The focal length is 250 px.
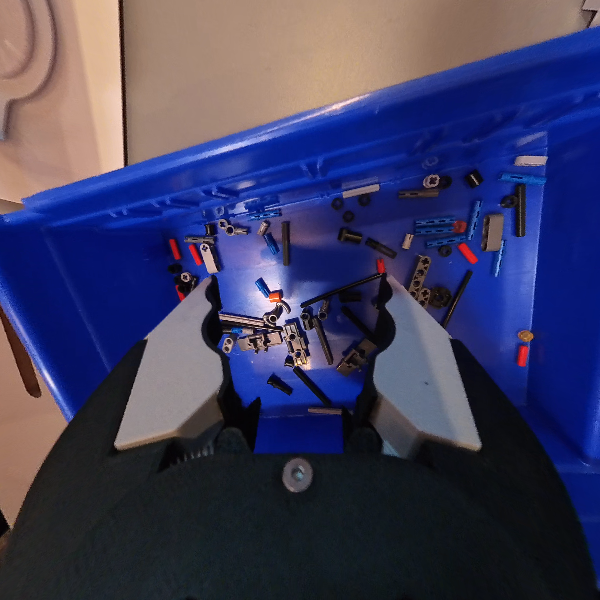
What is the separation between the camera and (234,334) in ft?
0.707

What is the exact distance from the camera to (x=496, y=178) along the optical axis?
0.506 feet

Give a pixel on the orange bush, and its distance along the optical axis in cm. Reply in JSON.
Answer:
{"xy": [275, 296], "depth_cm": 19.3}

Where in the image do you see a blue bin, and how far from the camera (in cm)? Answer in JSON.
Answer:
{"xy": [97, 259], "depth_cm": 15.0}

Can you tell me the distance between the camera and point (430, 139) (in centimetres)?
10.1

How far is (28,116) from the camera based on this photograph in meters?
0.182

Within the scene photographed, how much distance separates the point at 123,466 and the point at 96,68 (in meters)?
0.240

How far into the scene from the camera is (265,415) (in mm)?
240

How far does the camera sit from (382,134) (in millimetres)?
89

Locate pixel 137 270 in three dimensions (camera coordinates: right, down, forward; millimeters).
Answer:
(-112, -20, 174)

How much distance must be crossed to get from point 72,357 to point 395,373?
160 mm

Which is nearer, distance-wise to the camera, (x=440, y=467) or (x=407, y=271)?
(x=440, y=467)

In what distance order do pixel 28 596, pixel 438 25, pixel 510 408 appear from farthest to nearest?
pixel 438 25 → pixel 510 408 → pixel 28 596

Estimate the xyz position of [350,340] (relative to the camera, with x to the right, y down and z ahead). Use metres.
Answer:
(0.041, 0.033, 0.204)

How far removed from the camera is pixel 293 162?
0.100 m

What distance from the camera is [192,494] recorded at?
0.153 ft

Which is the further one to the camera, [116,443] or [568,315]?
[568,315]

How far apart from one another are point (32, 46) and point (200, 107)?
0.112 metres

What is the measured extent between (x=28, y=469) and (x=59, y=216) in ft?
1.377
